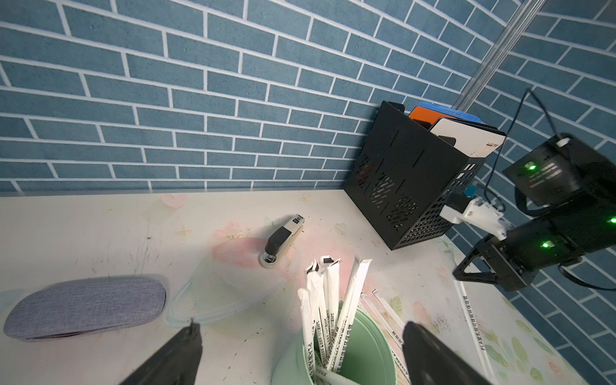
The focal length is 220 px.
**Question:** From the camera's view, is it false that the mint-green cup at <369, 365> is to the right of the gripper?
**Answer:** no

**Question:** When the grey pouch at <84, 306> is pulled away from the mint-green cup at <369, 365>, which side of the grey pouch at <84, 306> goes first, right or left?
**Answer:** left

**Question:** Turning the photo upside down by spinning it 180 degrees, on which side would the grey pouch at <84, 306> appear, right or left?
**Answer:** right

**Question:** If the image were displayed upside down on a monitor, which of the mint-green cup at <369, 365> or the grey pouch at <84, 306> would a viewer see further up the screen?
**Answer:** the mint-green cup

